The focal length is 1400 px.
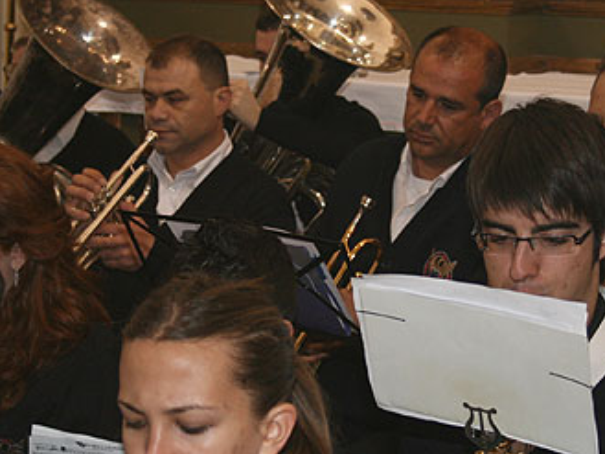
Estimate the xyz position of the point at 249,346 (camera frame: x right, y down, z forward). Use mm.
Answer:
(-77, 172, 2013)

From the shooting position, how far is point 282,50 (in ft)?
16.6

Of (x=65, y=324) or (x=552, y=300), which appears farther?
(x=65, y=324)

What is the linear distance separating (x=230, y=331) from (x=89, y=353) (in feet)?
3.41

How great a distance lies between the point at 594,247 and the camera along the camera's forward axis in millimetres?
2330

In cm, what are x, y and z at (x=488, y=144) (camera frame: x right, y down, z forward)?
(32, -14, 242)

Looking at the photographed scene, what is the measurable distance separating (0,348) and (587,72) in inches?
168

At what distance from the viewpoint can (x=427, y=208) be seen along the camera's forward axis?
159 inches

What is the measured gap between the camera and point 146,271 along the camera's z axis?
4038mm

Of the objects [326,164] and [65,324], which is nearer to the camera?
[65,324]

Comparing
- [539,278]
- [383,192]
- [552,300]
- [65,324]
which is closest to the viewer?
[552,300]

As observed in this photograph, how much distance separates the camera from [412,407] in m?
2.11

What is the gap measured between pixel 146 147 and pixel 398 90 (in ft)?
5.49

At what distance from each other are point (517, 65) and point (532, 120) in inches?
167

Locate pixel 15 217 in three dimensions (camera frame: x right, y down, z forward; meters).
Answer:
(-0.65, -0.02, 3.21)

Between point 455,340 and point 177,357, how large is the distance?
40 cm

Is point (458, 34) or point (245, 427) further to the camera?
point (458, 34)

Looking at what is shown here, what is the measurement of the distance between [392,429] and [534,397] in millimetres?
1602

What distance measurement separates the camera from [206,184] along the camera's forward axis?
4.50m

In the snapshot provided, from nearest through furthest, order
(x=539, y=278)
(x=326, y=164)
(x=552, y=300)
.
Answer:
1. (x=552, y=300)
2. (x=539, y=278)
3. (x=326, y=164)

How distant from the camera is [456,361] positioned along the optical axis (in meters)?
2.02

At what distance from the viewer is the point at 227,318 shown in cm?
202

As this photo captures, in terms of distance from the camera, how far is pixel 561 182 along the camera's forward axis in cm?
231
